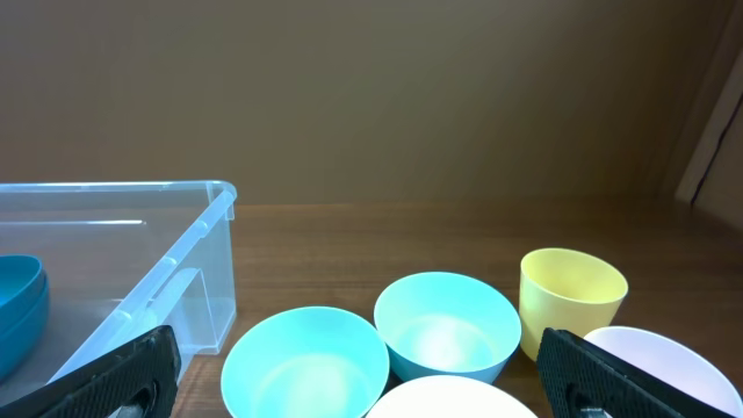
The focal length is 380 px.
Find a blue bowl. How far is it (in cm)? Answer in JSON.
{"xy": [305, 370], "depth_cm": 31.6}
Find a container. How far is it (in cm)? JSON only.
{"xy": [128, 239], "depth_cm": 35.7}
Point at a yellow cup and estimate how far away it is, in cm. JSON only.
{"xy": [574, 285], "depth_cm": 33.7}
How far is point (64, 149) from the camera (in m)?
0.58
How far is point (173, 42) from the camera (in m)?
0.52
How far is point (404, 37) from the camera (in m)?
0.54
